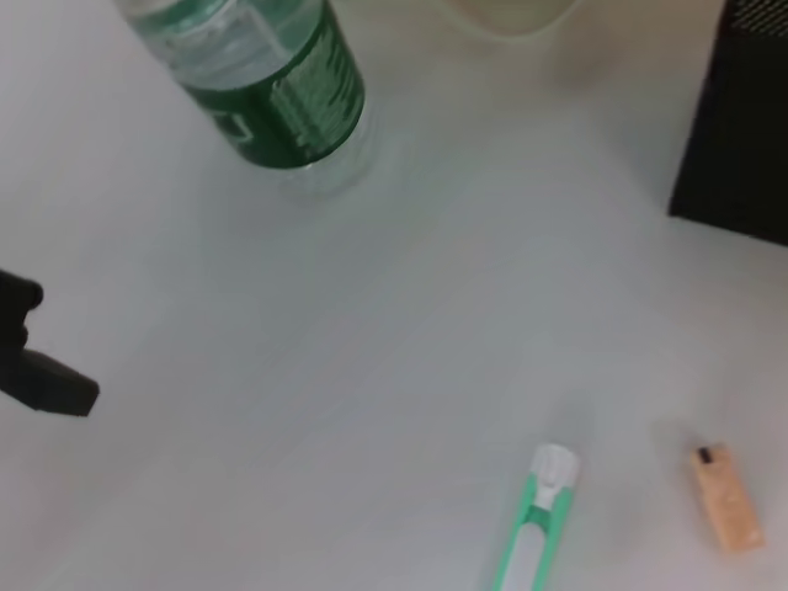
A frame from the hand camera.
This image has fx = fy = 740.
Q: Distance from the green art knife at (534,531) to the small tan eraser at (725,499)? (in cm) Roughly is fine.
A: ~6cm
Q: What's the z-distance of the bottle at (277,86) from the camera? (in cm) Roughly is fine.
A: ~24cm
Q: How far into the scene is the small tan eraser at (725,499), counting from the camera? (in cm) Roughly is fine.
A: ~23cm
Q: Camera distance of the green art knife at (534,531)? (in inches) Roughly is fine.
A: ~9in
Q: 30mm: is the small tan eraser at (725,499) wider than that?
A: No
